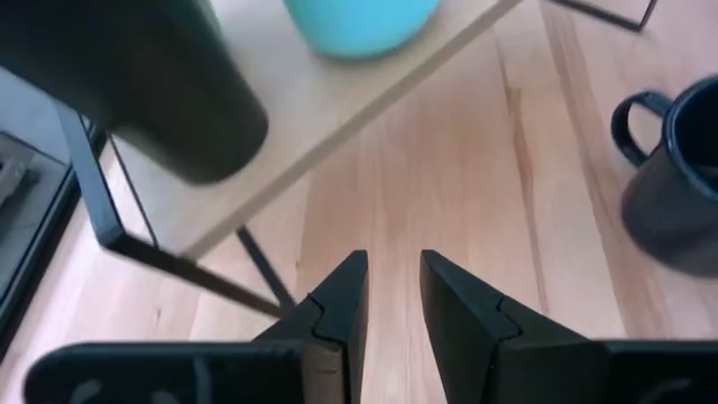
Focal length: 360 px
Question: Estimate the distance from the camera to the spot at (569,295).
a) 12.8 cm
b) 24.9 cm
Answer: b

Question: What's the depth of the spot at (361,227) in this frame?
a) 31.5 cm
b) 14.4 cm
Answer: a

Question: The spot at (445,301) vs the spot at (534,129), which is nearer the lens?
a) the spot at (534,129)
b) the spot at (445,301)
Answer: b

